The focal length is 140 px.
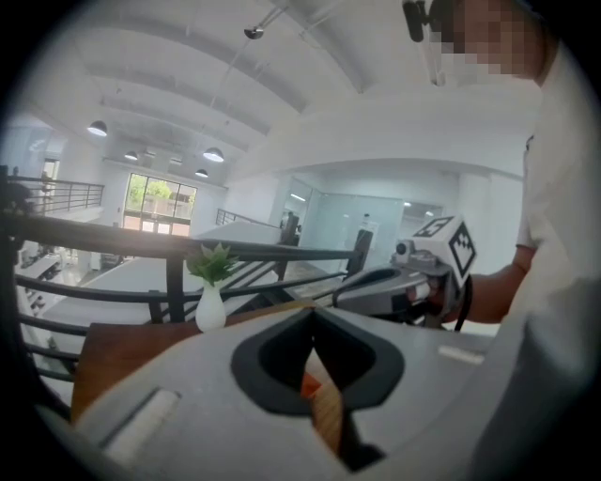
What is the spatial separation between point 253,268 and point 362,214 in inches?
120.38

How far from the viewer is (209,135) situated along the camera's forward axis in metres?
3.397

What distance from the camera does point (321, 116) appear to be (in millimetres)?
2266

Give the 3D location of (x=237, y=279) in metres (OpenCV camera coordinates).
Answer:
(-1.080, 0.621, 2.013)

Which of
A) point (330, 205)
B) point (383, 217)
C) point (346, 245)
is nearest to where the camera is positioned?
point (383, 217)

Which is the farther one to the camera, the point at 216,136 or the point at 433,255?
the point at 216,136

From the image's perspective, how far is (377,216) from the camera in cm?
346.0

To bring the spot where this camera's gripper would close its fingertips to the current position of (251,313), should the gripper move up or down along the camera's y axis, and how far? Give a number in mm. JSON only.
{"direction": "down", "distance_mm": 274}

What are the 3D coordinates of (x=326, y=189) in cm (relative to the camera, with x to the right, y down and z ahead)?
(62.4, -163.7, 446.4)

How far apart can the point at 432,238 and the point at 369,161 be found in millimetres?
1935

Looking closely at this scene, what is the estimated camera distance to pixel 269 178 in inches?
143.43

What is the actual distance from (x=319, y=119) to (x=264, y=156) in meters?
1.901

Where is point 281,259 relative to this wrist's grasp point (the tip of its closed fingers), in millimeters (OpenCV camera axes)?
(-145, 55, 626)

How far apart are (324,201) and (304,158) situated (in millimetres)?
2255

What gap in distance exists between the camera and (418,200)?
2762mm

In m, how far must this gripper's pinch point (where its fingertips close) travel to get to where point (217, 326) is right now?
0.471

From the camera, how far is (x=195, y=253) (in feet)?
1.180

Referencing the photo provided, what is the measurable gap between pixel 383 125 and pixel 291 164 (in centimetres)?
178.3

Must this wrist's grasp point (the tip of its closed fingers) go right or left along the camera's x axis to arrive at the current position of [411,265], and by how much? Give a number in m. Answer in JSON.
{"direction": "right", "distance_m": 0.130}

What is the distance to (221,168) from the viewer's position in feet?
17.441

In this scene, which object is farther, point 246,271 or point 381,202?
point 381,202

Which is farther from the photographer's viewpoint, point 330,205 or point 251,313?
point 330,205

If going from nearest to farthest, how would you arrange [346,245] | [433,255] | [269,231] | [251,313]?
[433,255]
[251,313]
[269,231]
[346,245]

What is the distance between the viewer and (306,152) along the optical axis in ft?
7.887

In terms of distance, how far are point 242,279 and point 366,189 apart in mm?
3642

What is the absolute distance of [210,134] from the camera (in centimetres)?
340.7

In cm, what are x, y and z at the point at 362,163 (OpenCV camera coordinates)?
(77.8, -105.6, 177.4)
